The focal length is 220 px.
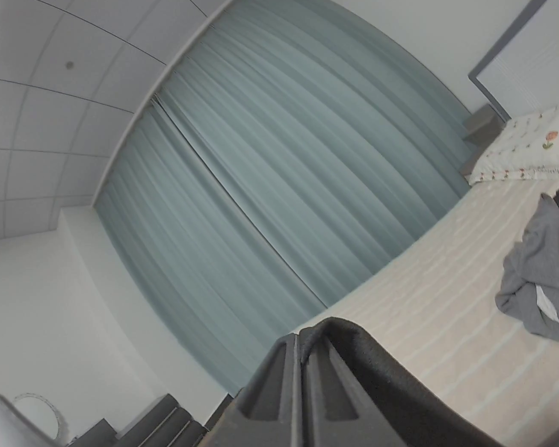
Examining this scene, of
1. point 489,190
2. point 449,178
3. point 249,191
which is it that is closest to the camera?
point 489,190

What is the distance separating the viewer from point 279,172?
1.547m

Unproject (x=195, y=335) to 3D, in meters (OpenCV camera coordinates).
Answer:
(-0.858, 1.118, 2.028)

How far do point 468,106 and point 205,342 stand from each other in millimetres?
2952

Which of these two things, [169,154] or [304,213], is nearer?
[304,213]

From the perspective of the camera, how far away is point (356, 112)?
1.329m

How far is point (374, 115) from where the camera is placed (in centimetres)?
129.3

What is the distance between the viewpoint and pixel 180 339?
2118mm

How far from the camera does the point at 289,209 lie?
155.0 centimetres

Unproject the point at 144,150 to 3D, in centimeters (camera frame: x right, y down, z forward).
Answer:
(-137.1, -72.6, 199.7)

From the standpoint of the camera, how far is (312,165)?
1467mm

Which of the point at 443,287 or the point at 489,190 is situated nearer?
the point at 443,287

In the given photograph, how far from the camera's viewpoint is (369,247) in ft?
4.578

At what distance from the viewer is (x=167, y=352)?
1983 millimetres

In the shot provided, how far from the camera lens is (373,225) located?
137.1cm

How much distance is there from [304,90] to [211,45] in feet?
3.507

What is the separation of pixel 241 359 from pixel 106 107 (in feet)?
8.817

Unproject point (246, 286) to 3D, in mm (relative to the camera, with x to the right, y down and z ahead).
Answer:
(-262, 499, 1732)

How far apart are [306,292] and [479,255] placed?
1.203 m

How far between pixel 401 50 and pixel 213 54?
1552mm

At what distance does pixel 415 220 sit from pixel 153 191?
223.6 cm

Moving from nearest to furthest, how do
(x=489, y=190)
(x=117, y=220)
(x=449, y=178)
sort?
(x=489, y=190) → (x=449, y=178) → (x=117, y=220)

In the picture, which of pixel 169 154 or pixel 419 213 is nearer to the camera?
pixel 419 213
